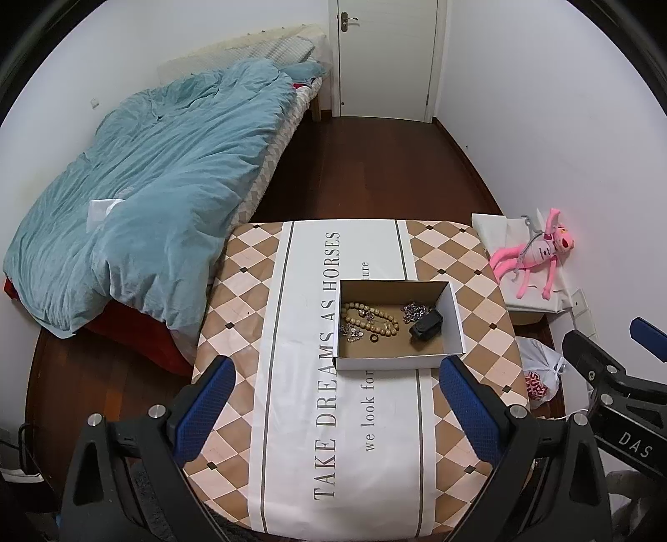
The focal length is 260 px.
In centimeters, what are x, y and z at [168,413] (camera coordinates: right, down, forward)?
(-5.7, 4.4, 6.5)

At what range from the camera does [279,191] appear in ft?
4.391

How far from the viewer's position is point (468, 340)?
39.0 cm

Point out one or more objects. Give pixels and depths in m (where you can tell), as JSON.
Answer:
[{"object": "wooden bead string", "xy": [367, 319]}, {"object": "black case", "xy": [425, 325], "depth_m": 0.349}, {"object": "small dark ring", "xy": [374, 339]}, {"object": "table", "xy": [291, 417], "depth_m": 0.332}, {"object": "teal duvet", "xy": [146, 200], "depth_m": 0.364}, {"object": "open cardboard box", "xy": [454, 316], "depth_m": 0.348}]

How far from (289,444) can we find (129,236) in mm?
425

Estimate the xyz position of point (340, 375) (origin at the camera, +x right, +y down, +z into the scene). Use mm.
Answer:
(8, 137, 368)

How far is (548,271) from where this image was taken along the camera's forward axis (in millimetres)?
707

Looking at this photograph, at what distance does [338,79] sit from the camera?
1664 millimetres

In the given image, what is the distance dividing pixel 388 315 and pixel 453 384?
321mm

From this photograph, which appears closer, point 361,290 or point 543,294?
point 361,290

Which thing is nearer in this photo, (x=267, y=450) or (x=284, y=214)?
(x=267, y=450)

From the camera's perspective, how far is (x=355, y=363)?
334 mm

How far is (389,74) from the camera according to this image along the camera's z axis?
1.585 m

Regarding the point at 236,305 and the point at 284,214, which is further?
the point at 284,214

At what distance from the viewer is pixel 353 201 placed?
4.193 feet

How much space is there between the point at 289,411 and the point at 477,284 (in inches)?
16.07

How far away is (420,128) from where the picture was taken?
6.210 feet

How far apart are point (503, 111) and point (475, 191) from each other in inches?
22.60
